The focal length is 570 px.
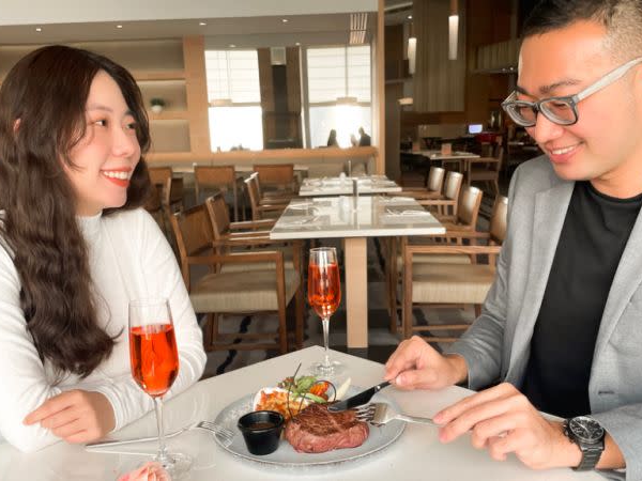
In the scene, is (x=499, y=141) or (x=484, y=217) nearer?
(x=484, y=217)

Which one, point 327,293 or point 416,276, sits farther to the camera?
point 416,276

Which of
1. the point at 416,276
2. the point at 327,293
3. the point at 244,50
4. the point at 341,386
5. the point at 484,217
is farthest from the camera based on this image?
the point at 244,50

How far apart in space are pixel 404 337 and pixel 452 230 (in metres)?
0.81

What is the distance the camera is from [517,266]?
1376mm

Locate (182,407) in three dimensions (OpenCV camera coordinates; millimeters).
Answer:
(-272, 329, 1118)

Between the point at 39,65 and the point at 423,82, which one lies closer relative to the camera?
the point at 39,65

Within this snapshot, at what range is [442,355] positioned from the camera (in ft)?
4.08

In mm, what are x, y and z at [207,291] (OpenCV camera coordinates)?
(-627, 280, 3134)

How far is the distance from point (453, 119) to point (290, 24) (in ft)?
32.3

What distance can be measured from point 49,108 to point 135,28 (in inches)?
320

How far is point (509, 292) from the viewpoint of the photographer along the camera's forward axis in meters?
1.40

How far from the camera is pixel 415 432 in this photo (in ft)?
3.19

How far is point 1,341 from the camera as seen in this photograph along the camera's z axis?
1.08 metres

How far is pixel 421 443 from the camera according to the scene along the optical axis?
0.94 meters

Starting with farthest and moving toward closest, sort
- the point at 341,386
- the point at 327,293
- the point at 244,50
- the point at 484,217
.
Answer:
the point at 244,50 > the point at 484,217 > the point at 327,293 > the point at 341,386

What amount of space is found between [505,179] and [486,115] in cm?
458

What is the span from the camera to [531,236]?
4.50 feet

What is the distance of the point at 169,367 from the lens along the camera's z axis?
91 centimetres

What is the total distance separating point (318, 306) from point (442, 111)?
53.1ft

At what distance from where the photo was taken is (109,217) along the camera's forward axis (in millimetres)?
1508

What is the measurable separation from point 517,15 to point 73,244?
642 inches

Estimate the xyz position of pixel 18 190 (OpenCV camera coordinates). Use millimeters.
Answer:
(-681, -112, 1287)
